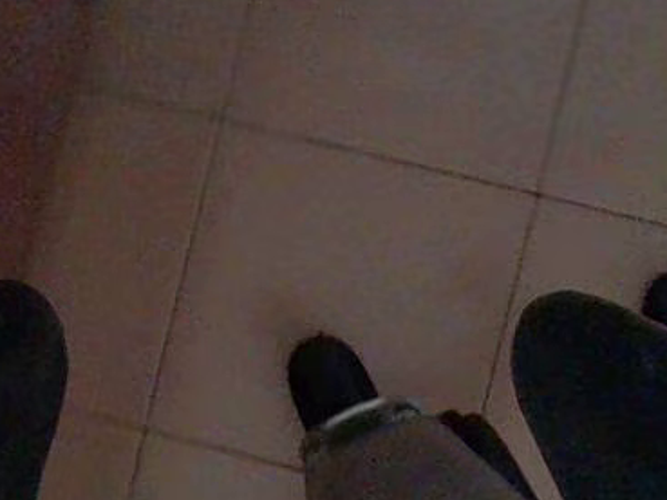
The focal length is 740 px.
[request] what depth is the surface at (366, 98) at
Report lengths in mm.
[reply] That's 671 mm.
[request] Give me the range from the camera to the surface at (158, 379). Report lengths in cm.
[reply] About 64.8 cm from the camera.
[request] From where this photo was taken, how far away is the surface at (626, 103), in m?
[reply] Its depth is about 0.676 m.
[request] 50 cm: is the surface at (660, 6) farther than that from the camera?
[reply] Yes
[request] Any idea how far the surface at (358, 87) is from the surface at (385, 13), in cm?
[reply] 7.0 cm
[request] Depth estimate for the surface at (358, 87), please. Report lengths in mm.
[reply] Depth: 671 mm.
